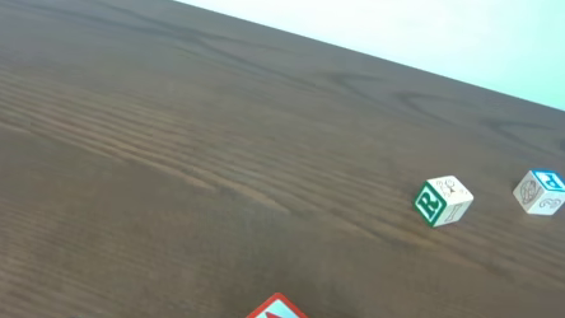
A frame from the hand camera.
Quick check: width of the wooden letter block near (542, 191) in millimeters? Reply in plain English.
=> The estimated width of the wooden letter block near (542, 191) is 44 mm.
